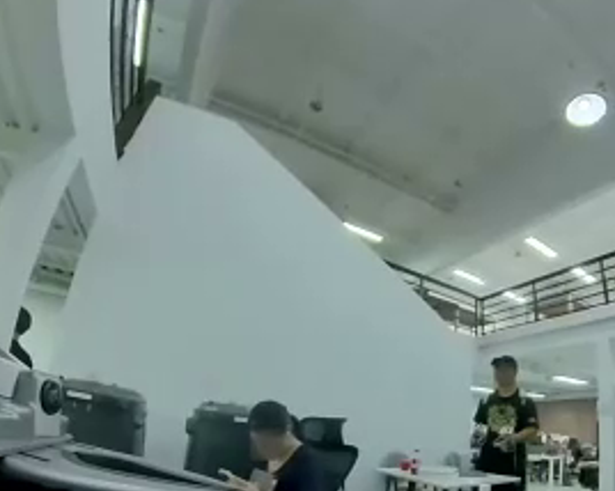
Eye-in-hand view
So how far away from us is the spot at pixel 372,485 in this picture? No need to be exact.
~2.4 metres.
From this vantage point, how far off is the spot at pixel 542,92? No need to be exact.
~4.4 metres.
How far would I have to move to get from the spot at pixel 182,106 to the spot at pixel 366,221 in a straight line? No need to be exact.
~5.4 metres.
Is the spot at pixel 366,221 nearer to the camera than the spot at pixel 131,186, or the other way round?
The spot at pixel 131,186.
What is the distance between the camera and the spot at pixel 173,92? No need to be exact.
~4.8 metres.
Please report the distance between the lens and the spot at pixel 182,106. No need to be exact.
~3.3 metres.
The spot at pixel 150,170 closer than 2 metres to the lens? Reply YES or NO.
NO.
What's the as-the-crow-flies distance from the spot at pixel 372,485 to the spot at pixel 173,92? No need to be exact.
~5.2 metres.
